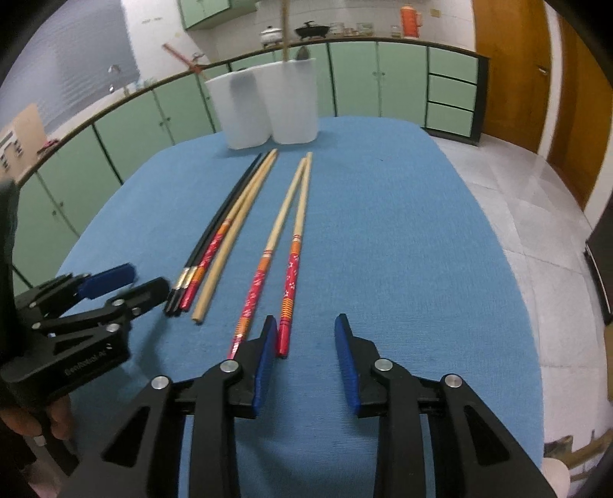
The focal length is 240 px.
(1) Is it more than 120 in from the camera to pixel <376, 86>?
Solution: no
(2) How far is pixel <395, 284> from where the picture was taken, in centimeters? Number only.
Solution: 14.1
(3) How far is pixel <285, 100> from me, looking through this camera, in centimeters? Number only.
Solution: 24.9
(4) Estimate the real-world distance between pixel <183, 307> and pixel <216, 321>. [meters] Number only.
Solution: 0.029
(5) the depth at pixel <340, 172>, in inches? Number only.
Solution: 9.4
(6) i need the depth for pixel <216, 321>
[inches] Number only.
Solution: 5.5
